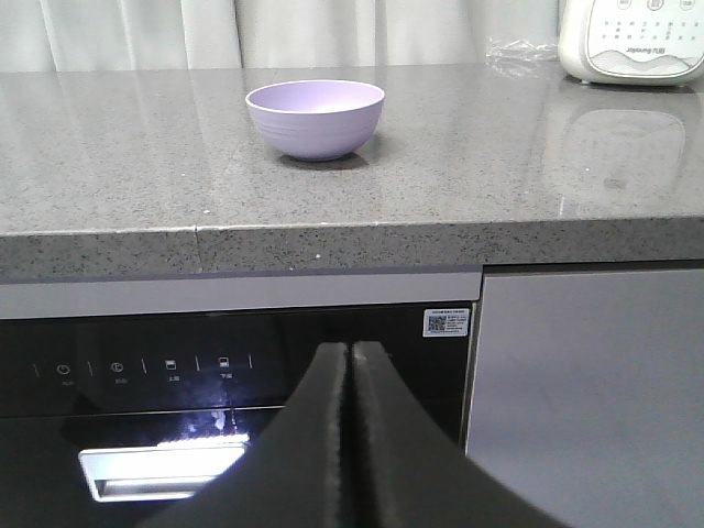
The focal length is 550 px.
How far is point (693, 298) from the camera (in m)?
0.469
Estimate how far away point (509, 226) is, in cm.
41.9
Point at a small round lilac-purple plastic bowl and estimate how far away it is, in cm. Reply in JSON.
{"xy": [321, 120], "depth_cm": 47.9}
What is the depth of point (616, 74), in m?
0.750
